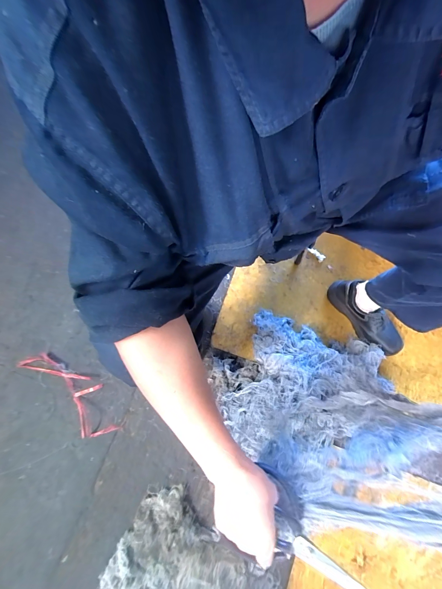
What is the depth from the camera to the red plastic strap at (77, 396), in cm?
75.6
